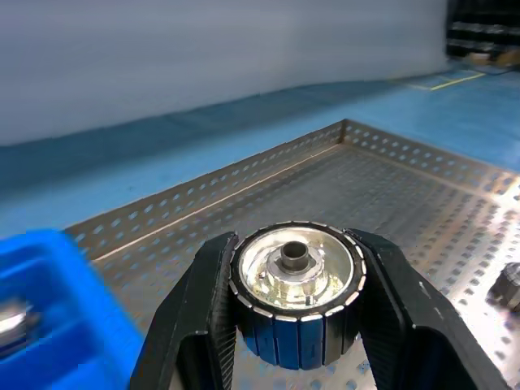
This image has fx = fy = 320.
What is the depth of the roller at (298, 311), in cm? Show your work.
Physical size: about 3.9 cm
Opposite edges: (298, 222), (298, 369)
Apparent size = 369 - 222 = 147 px
Distance = focal length * physical size / apparent size = 320 * 3.9 / 147 = 8.5 cm
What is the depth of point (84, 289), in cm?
16.9
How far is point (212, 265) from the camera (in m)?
0.076
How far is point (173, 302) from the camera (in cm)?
6.6
